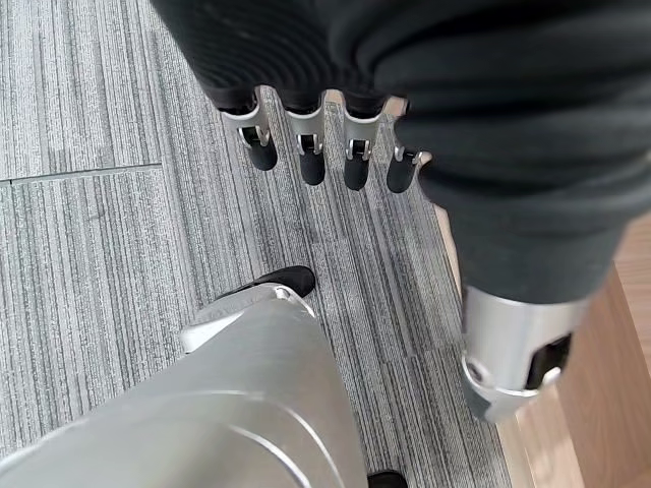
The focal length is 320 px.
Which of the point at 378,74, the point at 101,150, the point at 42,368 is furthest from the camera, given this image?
the point at 101,150

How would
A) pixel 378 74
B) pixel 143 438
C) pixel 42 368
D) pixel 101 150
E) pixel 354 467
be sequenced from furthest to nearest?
pixel 101 150 → pixel 42 368 → pixel 354 467 → pixel 143 438 → pixel 378 74

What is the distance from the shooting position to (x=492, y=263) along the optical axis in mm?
65

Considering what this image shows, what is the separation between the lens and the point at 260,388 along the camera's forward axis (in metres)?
0.12

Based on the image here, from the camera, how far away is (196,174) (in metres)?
0.56

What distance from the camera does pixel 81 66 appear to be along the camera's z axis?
545 mm

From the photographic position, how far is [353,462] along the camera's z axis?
0.15 meters

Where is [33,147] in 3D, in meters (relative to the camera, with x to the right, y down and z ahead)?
(-0.481, -0.181, 0.507)

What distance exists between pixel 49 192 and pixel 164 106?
0.23m

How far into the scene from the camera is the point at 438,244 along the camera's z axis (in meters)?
0.66

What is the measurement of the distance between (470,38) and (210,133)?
0.62m

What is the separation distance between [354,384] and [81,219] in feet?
1.72

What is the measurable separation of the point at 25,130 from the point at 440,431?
0.87m

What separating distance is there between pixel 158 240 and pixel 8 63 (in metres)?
0.39

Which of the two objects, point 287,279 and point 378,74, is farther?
point 287,279

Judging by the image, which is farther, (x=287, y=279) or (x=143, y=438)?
(x=287, y=279)

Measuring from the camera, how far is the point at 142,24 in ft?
1.92

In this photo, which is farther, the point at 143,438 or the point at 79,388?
the point at 79,388

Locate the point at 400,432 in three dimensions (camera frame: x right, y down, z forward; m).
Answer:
(0.118, 0.305, 0.567)

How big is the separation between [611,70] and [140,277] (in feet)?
1.92

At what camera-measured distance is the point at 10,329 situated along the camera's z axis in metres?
0.46

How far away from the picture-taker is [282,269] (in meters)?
0.56

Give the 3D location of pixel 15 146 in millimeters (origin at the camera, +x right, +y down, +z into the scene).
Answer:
(-504, -181, 500)
